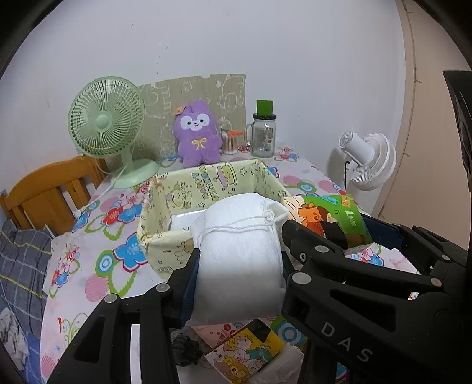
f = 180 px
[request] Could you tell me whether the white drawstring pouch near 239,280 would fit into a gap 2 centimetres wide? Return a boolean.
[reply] False
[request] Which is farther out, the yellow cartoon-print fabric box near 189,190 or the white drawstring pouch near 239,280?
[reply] The yellow cartoon-print fabric box
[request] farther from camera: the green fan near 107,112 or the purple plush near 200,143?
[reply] The purple plush
